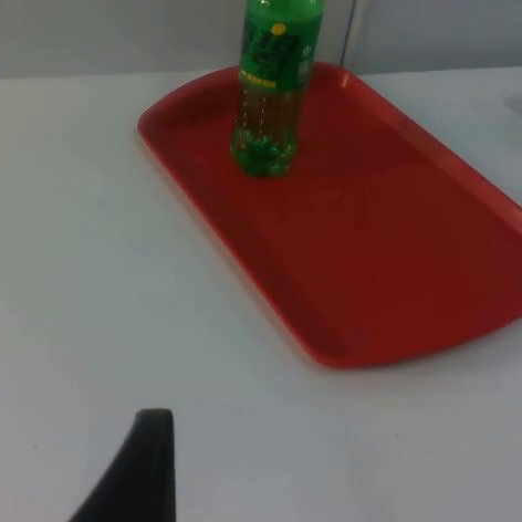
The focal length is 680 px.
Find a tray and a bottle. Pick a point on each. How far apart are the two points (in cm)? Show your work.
Tray: at (383, 250), depth ≈ 57.3 cm
Bottle: at (282, 23), depth ≈ 52.1 cm
Difference across the image ≈ 19.5 cm
Depth difference = 57.3 - 52.1 = 5.2 cm
Total distance = √(difference across the image² + depth difference²) = √(19.5² + 5.2²) = 20.2 cm
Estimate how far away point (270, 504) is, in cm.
42.0
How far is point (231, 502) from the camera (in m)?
0.420
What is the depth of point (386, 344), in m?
0.505
